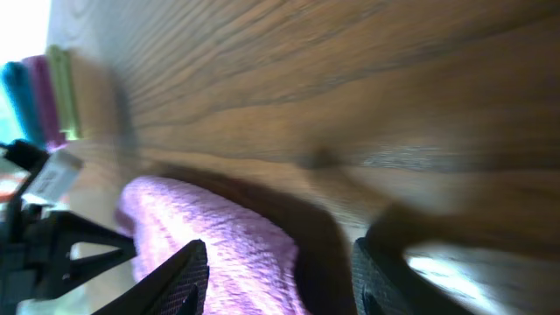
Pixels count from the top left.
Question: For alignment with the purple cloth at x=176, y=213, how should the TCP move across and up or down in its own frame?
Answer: left 0.062 meters / down 0.032 meters

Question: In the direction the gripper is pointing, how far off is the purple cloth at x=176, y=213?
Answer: 0.070 meters

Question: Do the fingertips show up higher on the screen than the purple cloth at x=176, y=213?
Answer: no

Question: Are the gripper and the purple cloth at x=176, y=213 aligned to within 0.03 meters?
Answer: no

